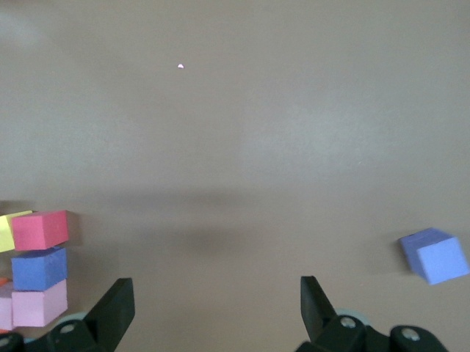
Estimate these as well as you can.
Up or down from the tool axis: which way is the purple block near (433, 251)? down
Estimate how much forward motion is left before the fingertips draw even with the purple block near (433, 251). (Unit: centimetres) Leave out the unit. 24.7
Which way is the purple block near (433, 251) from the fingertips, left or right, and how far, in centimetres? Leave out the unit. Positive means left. -30.8
